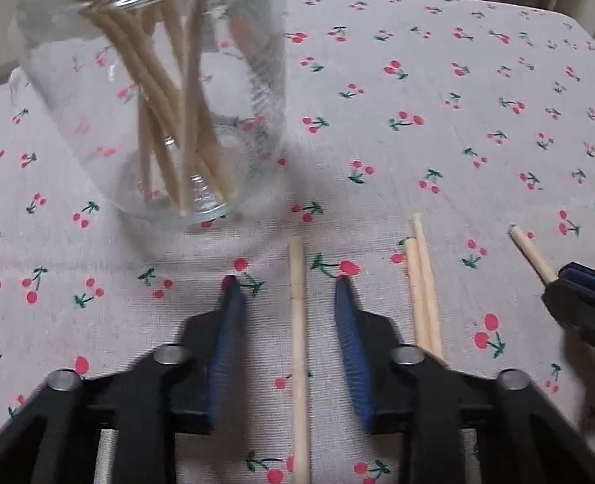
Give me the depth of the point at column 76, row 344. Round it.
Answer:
roughly 5in
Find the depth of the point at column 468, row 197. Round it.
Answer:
roughly 6in
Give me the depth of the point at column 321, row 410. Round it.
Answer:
roughly 4in
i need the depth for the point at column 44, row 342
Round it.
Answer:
roughly 5in
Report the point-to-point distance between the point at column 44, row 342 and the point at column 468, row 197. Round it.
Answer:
roughly 8in
